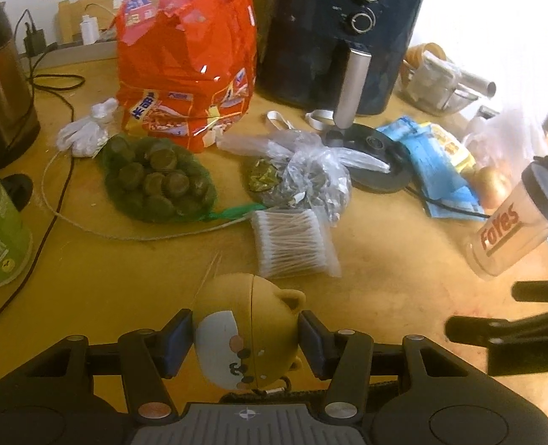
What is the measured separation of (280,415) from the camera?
5.7 centimetres

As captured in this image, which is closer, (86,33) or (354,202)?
(354,202)

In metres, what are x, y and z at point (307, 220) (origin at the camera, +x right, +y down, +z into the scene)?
(0.038, -0.003, 0.355)

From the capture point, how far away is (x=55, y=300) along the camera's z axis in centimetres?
26.6

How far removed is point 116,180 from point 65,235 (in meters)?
0.09

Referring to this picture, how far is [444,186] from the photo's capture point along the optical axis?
0.44 metres

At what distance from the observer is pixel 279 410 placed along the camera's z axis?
60 millimetres

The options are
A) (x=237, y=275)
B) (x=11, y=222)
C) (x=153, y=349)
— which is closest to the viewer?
(x=153, y=349)

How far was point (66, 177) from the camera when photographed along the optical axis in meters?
0.36

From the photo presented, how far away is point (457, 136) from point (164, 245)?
0.65 m

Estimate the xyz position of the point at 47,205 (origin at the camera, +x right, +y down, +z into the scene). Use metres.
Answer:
(-0.280, -0.027, 0.319)

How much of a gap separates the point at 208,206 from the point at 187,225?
3.3 centimetres

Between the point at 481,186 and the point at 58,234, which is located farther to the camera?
the point at 481,186

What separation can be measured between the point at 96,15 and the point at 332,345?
0.84 metres

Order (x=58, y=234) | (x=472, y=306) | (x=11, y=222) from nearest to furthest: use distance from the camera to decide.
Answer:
(x=11, y=222), (x=58, y=234), (x=472, y=306)

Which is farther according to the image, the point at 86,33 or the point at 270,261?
the point at 86,33

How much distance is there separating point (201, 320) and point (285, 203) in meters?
0.26

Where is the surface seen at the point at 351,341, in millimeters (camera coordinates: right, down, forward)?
(26, 38, 95)

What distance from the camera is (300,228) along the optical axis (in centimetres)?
34.6

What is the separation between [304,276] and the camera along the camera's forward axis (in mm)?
338

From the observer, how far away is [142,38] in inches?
10.76

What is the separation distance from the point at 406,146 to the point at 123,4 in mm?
455

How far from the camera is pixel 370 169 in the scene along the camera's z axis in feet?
1.43
